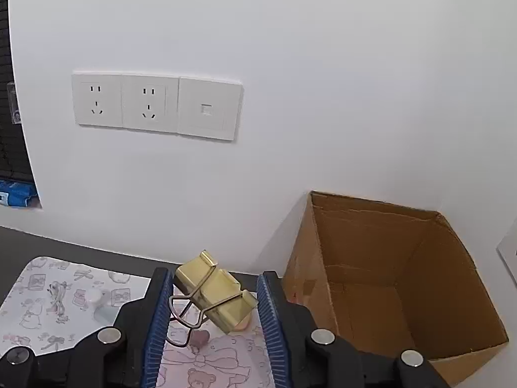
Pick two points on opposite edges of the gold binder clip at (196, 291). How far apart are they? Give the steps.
Physical size ~ 3.3 cm
Edge pixels: (175, 271), (234, 328)
Apparent size = sqrt((234 - 175)**2 + (328 - 271)**2) = 82 px
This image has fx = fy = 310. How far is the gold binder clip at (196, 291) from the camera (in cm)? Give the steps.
Distance from the camera = focal length * physical size / apparent size = 310 * 3.3 / 82 = 12.5 cm
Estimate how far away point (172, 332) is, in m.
0.482
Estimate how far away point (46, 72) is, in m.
0.401
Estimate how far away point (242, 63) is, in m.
0.372
